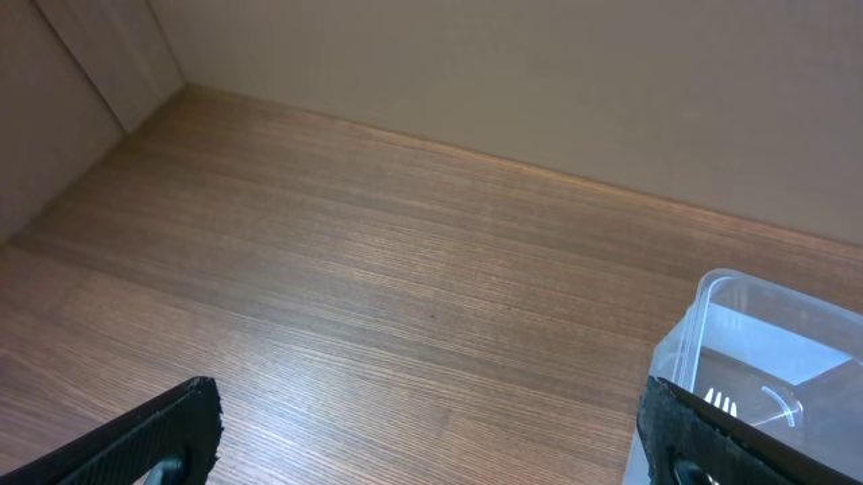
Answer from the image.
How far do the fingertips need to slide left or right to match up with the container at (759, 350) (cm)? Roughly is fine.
Right: 25 centimeters.

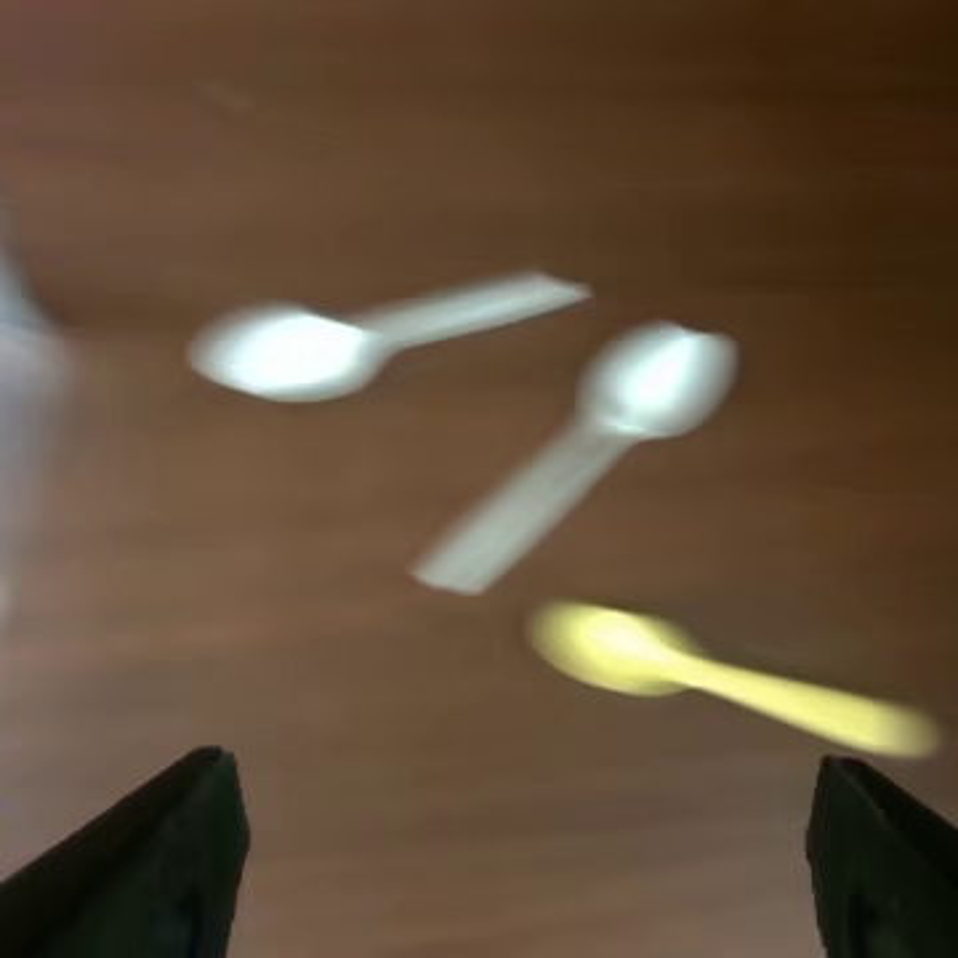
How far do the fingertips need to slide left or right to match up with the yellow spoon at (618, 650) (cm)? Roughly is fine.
Right: 4 centimeters.

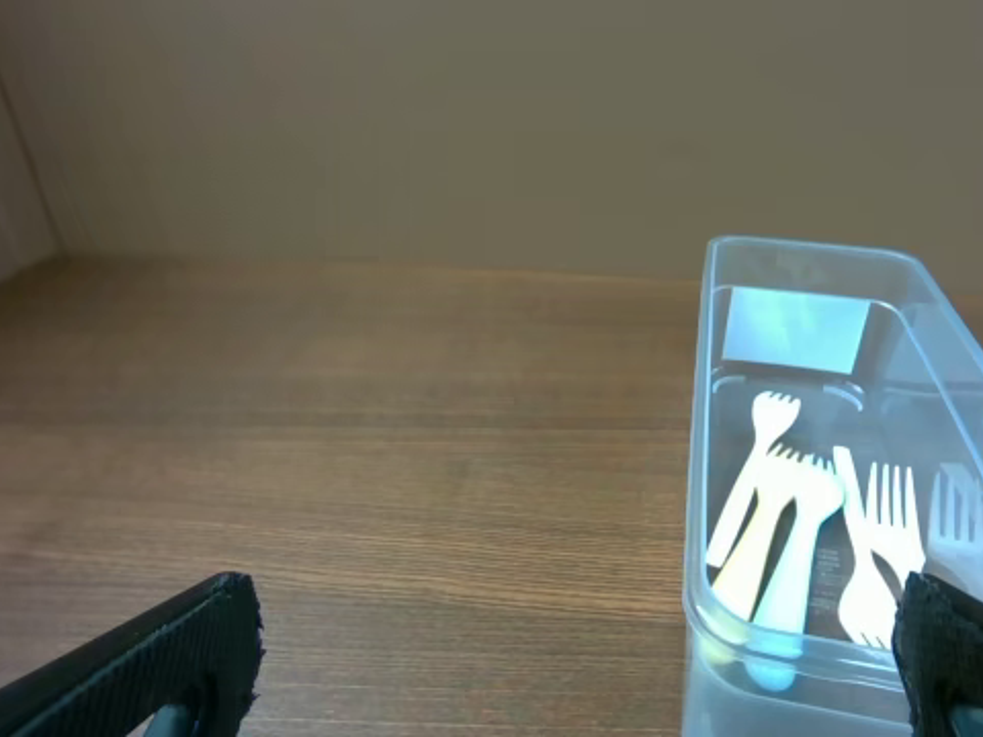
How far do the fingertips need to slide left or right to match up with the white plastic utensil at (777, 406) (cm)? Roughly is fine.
Right: 13 centimeters.

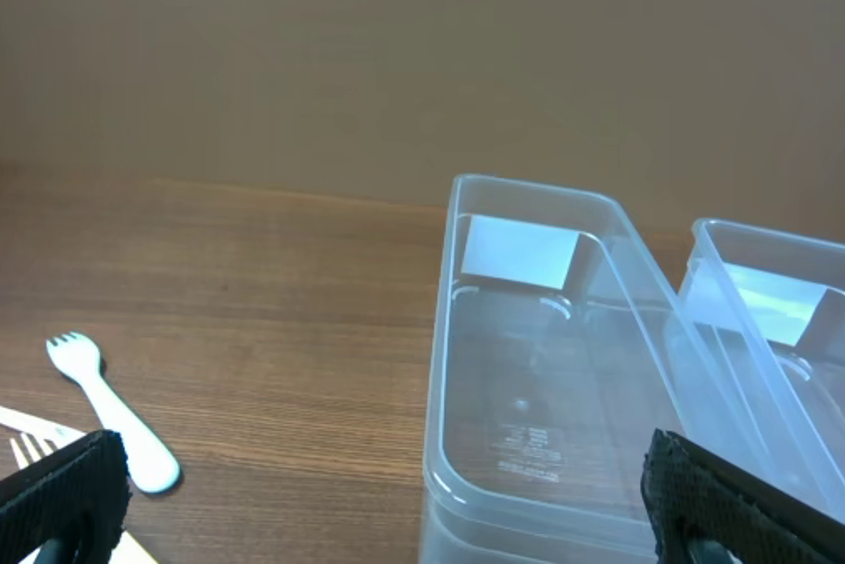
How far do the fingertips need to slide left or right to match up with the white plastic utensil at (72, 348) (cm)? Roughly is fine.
Left: 21 centimeters.

